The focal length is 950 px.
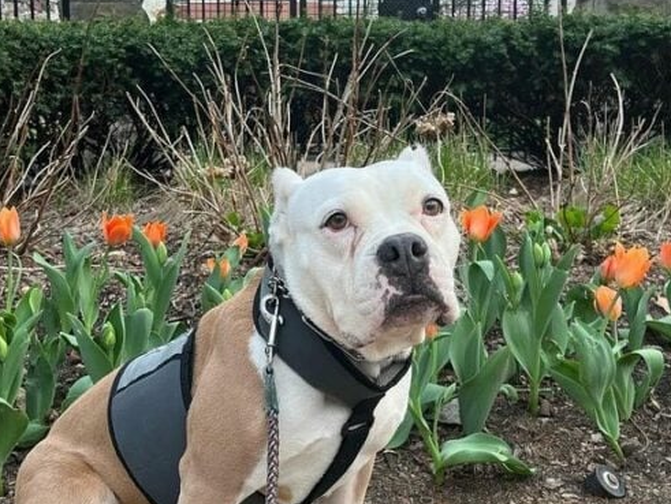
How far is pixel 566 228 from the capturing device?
5324mm

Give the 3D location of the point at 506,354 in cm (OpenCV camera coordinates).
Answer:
(58, 35, 328)

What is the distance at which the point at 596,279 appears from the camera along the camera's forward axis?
4.29 metres

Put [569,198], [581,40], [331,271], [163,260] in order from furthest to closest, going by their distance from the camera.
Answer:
[581,40] > [569,198] > [163,260] > [331,271]

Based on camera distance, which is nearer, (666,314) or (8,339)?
(8,339)

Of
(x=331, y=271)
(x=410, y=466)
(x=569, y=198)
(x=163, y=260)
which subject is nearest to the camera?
(x=331, y=271)

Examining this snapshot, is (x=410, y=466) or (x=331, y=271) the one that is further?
(x=410, y=466)

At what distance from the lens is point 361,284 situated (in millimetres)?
1884

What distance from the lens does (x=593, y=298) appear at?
3.87 meters

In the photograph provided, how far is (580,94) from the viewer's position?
8.38 meters

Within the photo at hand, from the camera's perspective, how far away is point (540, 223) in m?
5.02

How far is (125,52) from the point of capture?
300 inches

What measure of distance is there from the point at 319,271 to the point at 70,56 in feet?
19.6

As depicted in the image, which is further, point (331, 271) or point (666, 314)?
point (666, 314)

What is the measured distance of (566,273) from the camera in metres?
3.73

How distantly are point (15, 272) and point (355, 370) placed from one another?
3.34 metres

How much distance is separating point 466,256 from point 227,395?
2.80 meters

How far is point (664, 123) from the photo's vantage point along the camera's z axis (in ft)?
27.0

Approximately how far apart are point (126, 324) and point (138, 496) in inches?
48.0

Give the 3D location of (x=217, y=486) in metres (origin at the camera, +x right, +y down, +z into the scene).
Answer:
(-0.26, 0.52, 2.10)

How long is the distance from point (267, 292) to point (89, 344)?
4.89ft

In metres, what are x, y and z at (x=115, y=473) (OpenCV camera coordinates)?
(-0.56, 0.56, 2.37)

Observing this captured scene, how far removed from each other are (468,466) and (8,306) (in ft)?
6.55
